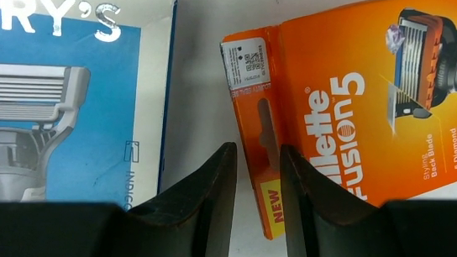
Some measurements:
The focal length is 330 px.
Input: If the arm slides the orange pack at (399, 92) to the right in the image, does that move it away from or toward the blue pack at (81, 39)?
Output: Away from
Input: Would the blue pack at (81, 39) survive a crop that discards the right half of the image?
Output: Yes
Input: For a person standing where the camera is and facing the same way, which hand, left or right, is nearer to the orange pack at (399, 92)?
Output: Right
